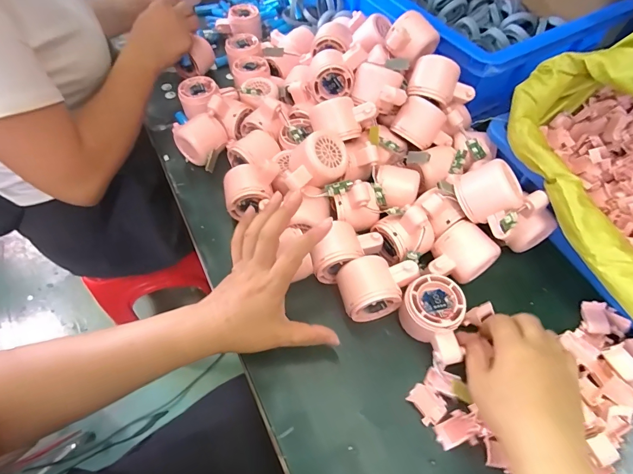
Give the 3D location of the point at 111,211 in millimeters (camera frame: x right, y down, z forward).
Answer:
(-345, -43, 615)

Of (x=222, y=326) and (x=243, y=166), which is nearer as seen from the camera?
(x=222, y=326)

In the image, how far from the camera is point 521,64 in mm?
489

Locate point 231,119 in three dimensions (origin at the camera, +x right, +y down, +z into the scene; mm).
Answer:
(-119, -164, 511)

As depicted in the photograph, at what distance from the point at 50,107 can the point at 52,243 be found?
303 millimetres

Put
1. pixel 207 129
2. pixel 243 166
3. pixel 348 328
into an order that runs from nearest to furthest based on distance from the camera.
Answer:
1. pixel 348 328
2. pixel 243 166
3. pixel 207 129

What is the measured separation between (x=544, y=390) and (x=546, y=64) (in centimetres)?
36.9

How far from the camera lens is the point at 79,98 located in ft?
1.618

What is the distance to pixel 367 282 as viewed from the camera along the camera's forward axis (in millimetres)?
363

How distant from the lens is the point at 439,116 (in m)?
0.472

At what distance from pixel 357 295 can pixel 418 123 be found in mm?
248

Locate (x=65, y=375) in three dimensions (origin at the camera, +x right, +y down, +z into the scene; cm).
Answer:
(-21.7, 12.0, 31.7)

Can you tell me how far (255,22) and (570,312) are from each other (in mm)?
681

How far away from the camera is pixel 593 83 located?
1.427ft

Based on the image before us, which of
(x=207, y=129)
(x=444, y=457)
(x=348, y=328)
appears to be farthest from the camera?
(x=207, y=129)

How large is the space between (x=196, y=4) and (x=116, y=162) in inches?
20.65

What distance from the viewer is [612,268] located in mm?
336

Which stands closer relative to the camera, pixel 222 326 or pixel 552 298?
pixel 222 326

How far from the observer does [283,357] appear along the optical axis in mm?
383

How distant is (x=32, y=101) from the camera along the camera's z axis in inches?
15.14

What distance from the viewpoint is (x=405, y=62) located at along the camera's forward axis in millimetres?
467

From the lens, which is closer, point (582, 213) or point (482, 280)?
point (582, 213)

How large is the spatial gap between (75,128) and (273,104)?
235 mm
